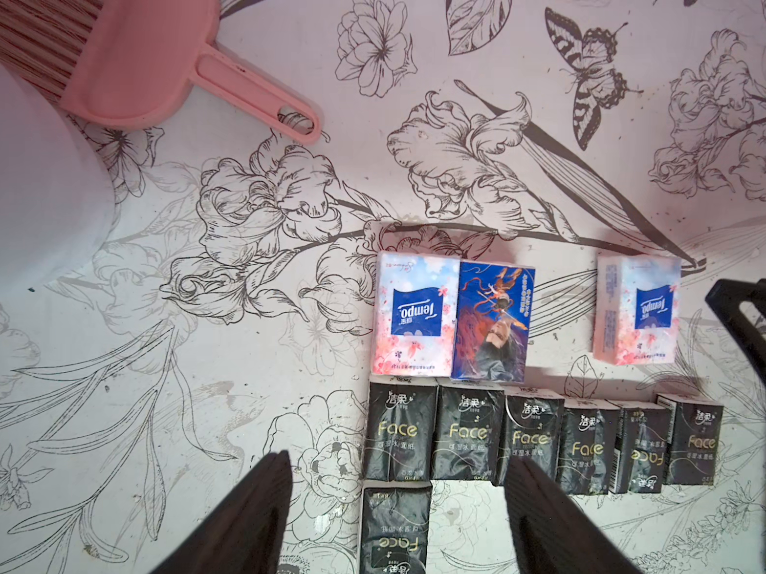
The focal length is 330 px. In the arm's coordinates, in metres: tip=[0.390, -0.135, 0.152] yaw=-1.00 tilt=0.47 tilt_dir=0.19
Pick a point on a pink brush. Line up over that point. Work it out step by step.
Pink brush: pixel (114, 59)
Going straight down, the gripper lands at: (368, 362)
Offset right in the image ≈ -0.145 m
Offset up in the image ≈ 0.172 m
Image right, in the arm's axes = (cos(yaw), sin(yaw)) = (cos(-1.00), sin(-1.00)) = (0.540, -0.841)
Image up, in the arm's axes = (-sin(yaw), cos(yaw)) = (0.841, 0.540)
Move = offset right × image right + offset up × image up = -0.145 × (0.540, -0.841) + 0.172 × (0.841, 0.540) = (0.066, 0.215) m
New position = tip + move = (0.390, -0.135) + (0.066, 0.215) = (0.456, 0.080) m
Distance to move = √(0.066² + 0.215²) = 0.225 m
Lined up before moving (within 0.02 m)? 0.225 ≥ 0.02, so no
